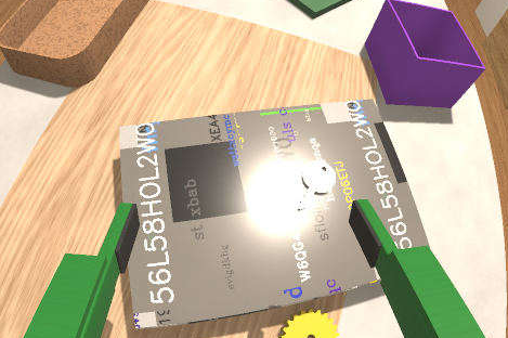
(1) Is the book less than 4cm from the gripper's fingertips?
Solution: no
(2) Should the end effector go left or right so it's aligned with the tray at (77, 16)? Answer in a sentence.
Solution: With the gripper as reference, the tray at (77, 16) sits to the left.
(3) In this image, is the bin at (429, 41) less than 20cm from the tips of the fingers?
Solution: no
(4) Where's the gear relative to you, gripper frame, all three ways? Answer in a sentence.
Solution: In gripper coordinates, the offset from the fingertips to the gear is 4.7cm to the right, 12.4cm down and 2.0cm forward.
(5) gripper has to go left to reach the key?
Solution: no
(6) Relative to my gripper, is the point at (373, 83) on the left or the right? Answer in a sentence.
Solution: Relative to my fingers, the point at (373, 83) is on my right.
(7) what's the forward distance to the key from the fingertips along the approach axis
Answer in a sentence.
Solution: Projected onto the approach axis, the distance from the fingertips to the key comes to 9.3cm.
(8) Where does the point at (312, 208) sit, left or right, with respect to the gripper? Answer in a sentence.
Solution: Relative to the end effector, the point at (312, 208) falls on the right.
